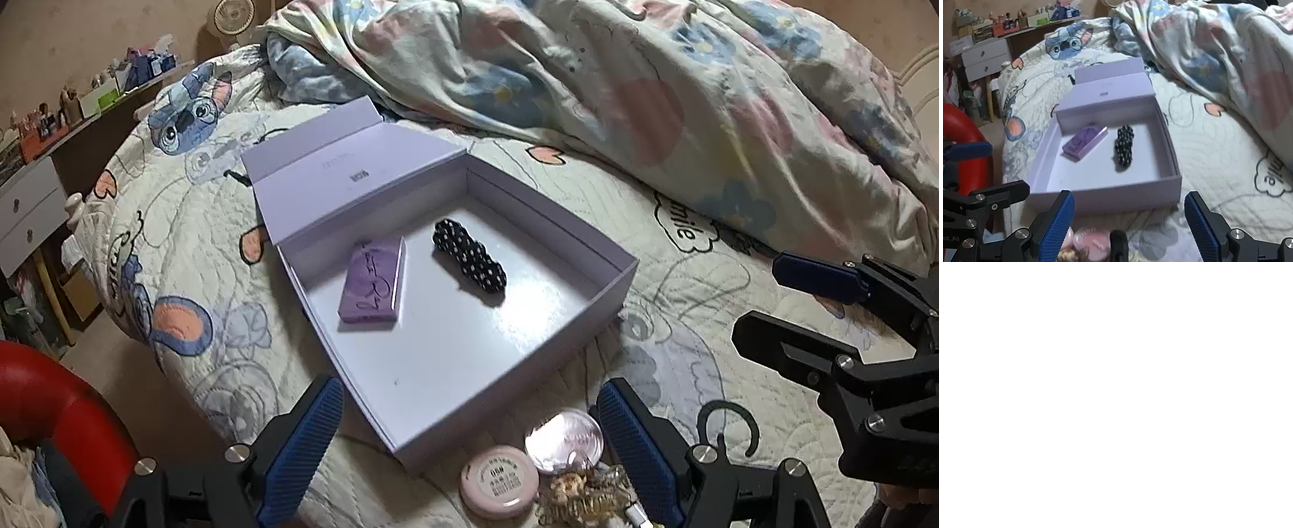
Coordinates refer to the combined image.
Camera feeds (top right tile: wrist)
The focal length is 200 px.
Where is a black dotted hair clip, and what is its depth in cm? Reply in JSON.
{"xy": [1123, 146], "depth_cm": 33.8}
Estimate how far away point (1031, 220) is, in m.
0.27
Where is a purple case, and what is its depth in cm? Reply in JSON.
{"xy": [1084, 141], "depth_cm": 37.9}
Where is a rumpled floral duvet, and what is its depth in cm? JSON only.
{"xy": [1280, 65], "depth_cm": 27.8}
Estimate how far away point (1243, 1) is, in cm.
53.3
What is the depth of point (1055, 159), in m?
0.37
